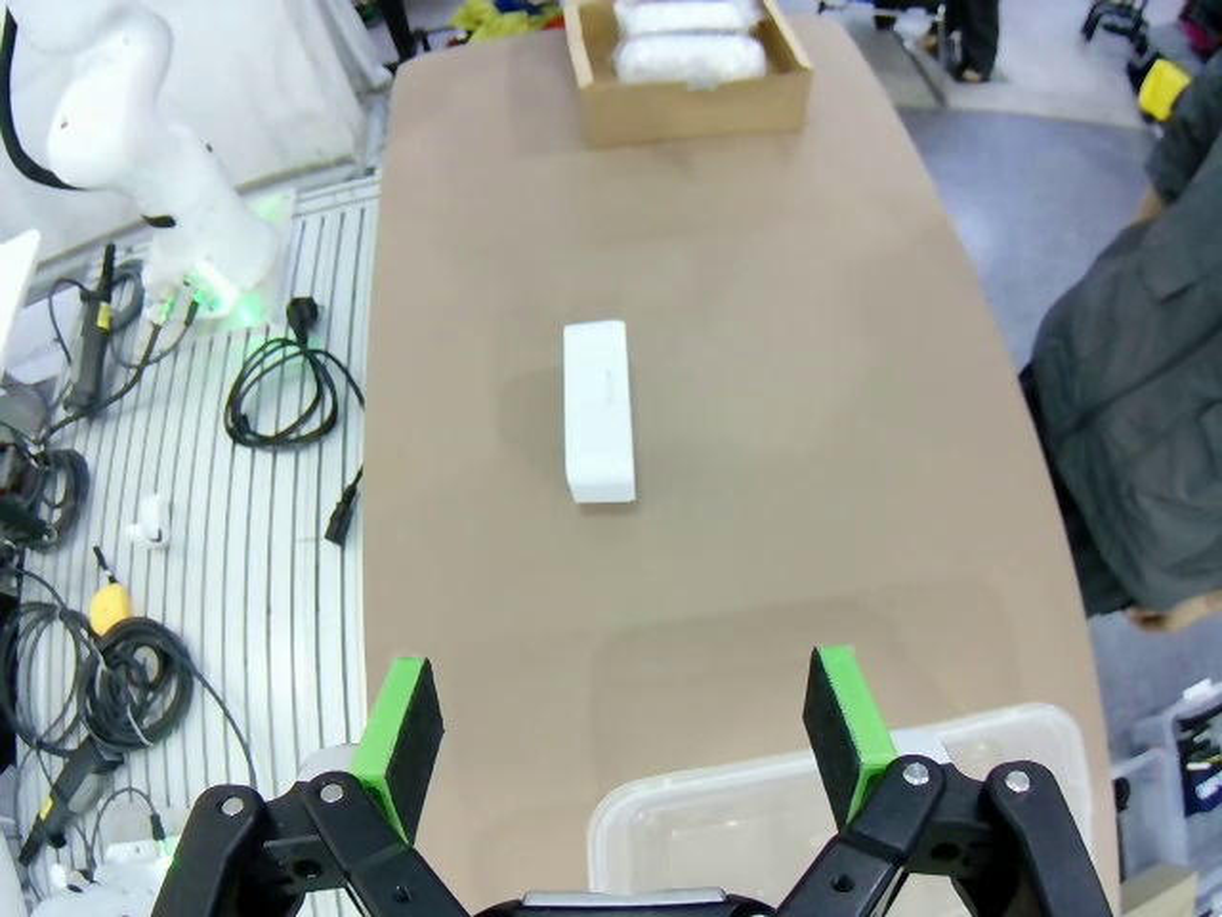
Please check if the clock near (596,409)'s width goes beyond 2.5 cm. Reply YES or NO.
YES
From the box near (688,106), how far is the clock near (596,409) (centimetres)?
approx. 37.4 cm
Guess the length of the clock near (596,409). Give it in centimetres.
approx. 14.0 cm
